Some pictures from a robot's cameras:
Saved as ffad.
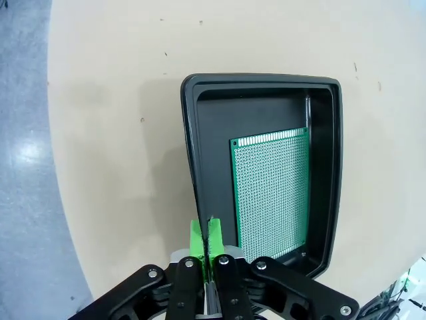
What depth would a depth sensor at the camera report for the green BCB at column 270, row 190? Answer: around 17.9 centimetres
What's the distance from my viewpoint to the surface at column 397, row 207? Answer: around 31.6 centimetres
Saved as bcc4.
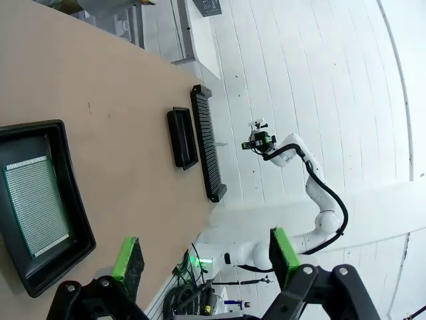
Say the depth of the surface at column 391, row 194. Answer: around 178.2 centimetres
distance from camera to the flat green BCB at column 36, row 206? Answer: around 24.8 centimetres
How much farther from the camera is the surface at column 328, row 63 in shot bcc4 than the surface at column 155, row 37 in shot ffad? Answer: 160.9 centimetres
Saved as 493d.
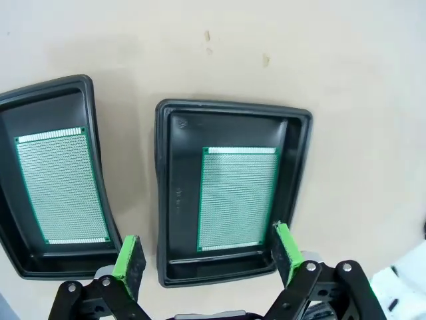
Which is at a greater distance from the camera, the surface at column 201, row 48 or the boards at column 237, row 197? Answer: the boards at column 237, row 197
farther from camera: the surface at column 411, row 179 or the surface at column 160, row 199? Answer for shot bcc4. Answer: the surface at column 411, row 179
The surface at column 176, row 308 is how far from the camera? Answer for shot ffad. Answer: around 7.4 centimetres
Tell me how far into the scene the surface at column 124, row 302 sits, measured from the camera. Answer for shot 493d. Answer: around 8.2 centimetres
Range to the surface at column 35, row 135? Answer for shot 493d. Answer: around 17.3 centimetres
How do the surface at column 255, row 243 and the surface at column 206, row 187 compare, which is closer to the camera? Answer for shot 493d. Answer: the surface at column 206, row 187
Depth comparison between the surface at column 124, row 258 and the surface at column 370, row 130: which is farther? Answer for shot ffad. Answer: the surface at column 370, row 130
